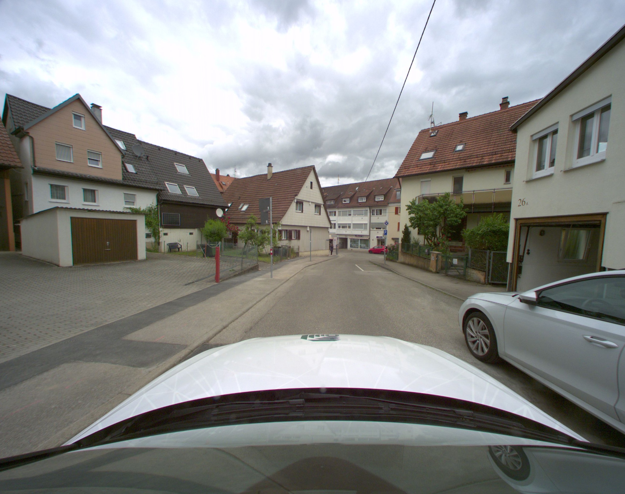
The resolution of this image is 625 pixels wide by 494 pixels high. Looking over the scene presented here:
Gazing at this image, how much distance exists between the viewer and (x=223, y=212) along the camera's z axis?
1027 inches

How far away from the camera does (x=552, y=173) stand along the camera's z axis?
22.1ft

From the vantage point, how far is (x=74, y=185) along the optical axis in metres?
15.5

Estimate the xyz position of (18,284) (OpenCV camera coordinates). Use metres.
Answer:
(-9.39, 1.19, 7.36)

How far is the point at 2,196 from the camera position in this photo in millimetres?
13053

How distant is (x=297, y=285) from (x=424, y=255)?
34.3 ft

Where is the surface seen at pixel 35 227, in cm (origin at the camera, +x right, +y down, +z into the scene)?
(-1344, -84, 1117)

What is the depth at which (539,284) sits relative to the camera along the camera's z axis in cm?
257

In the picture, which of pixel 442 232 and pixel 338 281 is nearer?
pixel 338 281

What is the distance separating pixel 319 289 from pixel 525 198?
753 cm

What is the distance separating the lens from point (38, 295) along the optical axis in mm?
6277

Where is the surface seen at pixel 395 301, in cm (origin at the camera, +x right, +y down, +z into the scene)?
(220, 156, 656)

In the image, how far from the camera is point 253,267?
12.2 metres

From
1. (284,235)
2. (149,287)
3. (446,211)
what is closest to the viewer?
(149,287)

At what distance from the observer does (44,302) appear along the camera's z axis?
5.66 meters

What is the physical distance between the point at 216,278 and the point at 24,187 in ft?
55.3

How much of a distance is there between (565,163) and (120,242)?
58.0 ft

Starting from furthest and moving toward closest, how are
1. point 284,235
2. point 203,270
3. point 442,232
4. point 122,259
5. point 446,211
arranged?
point 284,235
point 442,232
point 446,211
point 122,259
point 203,270

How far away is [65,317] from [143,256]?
30.7 ft

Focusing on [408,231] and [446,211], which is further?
[408,231]

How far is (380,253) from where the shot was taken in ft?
142

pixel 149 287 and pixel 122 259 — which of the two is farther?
pixel 122 259

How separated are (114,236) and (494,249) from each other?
57.3ft
